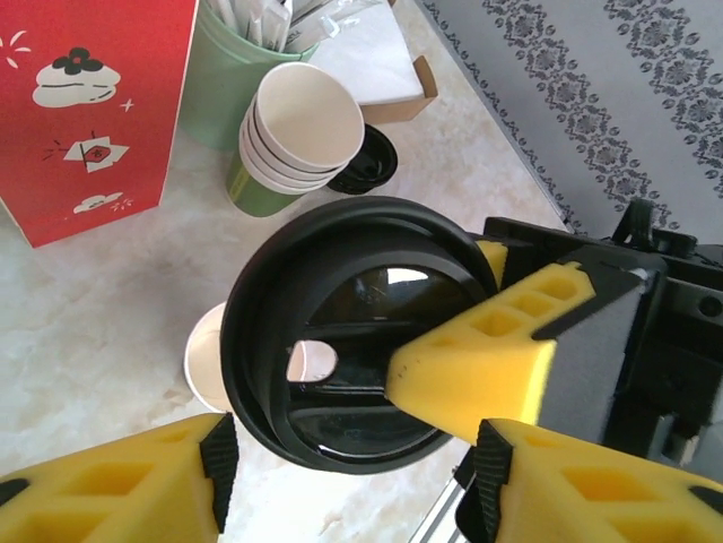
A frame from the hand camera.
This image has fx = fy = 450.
### If they were exactly equal in size, which would fill more of the frame: the cup or the black lid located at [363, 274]?
the black lid

### With view-space z negative in front of the camera, would the black lid or the cup have a z of greater magnitude? Answer the black lid or the cup.
the cup

